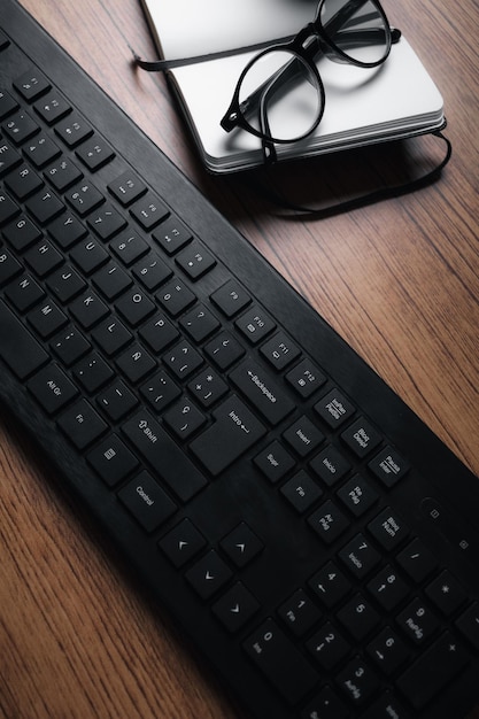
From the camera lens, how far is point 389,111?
562 mm

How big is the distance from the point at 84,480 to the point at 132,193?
20cm

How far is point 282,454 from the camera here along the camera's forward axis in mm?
446

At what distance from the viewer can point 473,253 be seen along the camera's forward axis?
0.55 meters

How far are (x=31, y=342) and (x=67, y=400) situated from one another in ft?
0.15

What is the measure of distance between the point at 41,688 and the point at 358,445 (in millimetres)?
232

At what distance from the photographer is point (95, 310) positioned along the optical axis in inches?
18.7

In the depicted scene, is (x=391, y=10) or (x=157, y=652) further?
(x=391, y=10)

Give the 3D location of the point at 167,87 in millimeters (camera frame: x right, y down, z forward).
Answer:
(-58, -218, 591)

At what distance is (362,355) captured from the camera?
516 mm

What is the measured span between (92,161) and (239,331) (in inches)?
6.4

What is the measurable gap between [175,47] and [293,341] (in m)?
0.27

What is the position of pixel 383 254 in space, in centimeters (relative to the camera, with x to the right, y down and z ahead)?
(11, -8, 55)

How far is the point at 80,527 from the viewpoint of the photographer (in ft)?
1.50

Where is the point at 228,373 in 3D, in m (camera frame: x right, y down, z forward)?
(-0.01, 0.01, 0.46)

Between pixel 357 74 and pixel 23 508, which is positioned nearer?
pixel 23 508

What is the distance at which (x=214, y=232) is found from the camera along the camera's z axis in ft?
1.67

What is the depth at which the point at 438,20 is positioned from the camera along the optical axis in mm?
636

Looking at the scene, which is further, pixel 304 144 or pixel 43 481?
pixel 304 144

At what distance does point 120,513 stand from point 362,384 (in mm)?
170

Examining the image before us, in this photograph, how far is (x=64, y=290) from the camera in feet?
1.57
